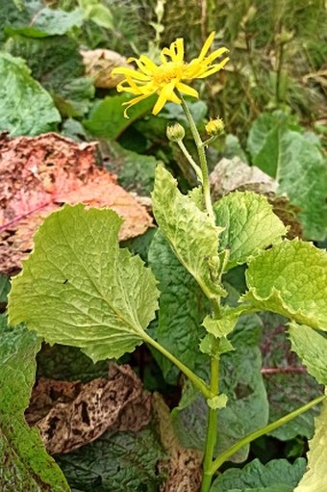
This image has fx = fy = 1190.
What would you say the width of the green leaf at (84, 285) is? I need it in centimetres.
7.9 centimetres
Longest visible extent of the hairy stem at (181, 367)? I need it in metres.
0.050 metres
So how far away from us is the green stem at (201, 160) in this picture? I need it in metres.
0.597 metres
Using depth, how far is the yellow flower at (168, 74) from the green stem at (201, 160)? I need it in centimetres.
5.0 centimetres
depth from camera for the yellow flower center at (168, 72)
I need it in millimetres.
612 millimetres
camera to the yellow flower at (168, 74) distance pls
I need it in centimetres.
61.2 centimetres
